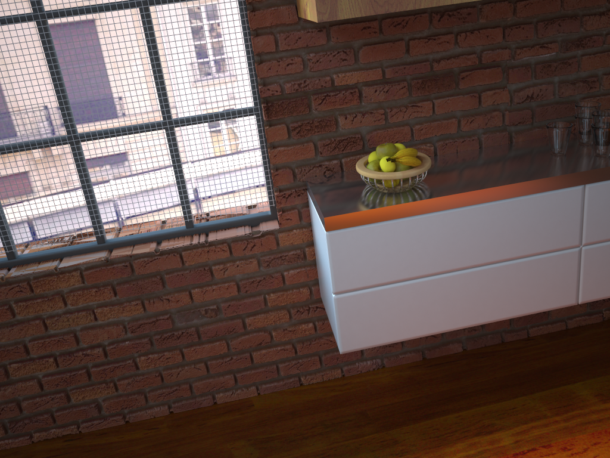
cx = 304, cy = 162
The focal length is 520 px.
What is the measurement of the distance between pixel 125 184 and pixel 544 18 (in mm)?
4434

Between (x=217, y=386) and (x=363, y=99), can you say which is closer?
(x=363, y=99)

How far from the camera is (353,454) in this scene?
1755 mm

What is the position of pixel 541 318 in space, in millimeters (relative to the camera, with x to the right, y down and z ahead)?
(978, 640, 2165)

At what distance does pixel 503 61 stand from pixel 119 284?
1544 millimetres

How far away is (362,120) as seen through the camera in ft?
5.84

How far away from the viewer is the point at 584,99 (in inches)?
74.3

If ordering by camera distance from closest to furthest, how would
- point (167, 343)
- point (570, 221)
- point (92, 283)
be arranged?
point (570, 221), point (92, 283), point (167, 343)

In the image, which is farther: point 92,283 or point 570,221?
point 92,283

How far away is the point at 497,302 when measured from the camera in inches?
66.2

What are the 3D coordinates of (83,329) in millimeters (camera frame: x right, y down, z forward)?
(-791, 593, 1869)

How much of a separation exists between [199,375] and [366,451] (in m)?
0.67

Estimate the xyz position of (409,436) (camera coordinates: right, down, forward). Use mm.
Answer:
(358, 936, 1797)

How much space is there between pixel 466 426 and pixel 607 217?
849 millimetres

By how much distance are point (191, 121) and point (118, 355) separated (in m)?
0.90

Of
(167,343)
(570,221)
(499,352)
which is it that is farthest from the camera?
(499,352)

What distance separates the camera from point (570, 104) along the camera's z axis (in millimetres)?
1892

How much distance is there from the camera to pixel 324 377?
209 centimetres

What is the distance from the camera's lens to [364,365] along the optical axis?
2100mm

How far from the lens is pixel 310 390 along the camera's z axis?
80.8 inches

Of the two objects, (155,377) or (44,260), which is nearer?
(44,260)

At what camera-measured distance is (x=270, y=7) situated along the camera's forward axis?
163 centimetres

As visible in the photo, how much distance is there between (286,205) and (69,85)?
150 inches
